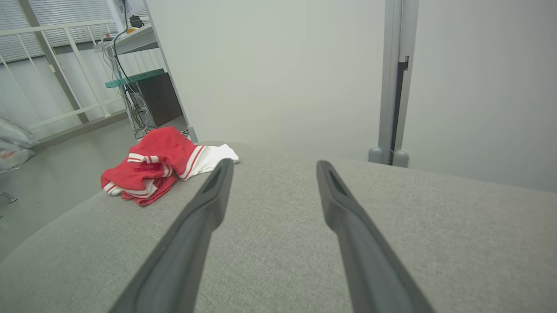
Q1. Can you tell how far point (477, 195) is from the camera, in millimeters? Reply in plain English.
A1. That's 278 millimeters.

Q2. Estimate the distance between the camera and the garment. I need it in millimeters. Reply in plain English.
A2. Around 377 millimeters.

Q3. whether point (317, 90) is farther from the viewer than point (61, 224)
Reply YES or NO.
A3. YES.

